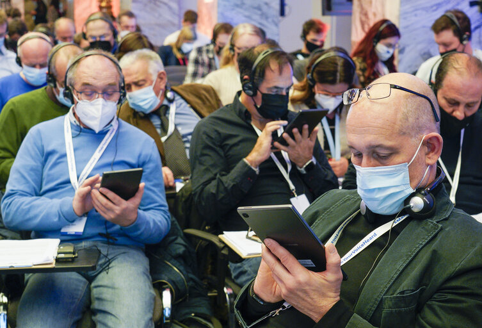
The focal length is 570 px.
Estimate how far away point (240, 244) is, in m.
2.832
